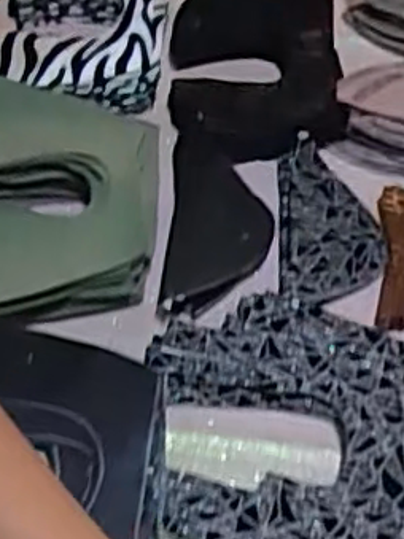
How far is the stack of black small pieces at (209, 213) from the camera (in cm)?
65.1
